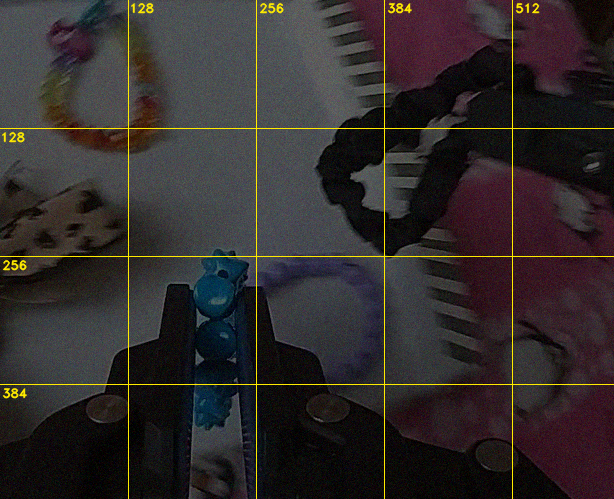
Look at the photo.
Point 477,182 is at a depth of 30.2 cm.
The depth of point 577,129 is 11.8 cm.
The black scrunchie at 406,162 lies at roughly 24.2 cm from the camera.
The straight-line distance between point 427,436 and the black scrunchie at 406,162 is 12.3 cm.
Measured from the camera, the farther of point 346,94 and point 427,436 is point 346,94.
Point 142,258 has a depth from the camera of 21.2 cm.
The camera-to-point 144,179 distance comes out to 22.4 cm.
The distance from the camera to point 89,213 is 17.6 cm.
